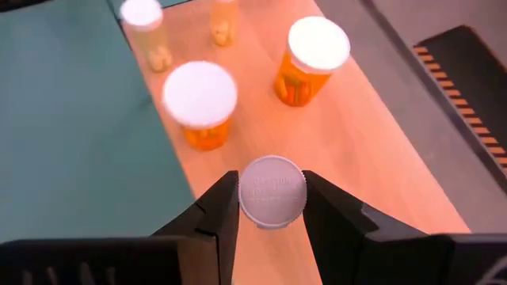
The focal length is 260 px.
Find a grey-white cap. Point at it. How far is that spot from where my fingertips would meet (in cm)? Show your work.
Where the fingertips would meet: pixel (276, 185), depth ≈ 10.9 cm
Grey-white cap: pixel (272, 191), depth ≈ 9.8 cm
Forward = object depth - fingertip depth = 9.8 - 10.9 = -1.1 cm
Right of the fingertips ≈ -0.3 cm
Down from the fingertips ≈ 0.0 cm
Total distance = √(forward² + right² + down²) = √((-1.1)² + (-0.3)² + 0.0²) = 1.1 cm
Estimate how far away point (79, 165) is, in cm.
34.0
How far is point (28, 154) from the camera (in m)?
0.336
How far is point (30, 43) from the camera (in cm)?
38.3
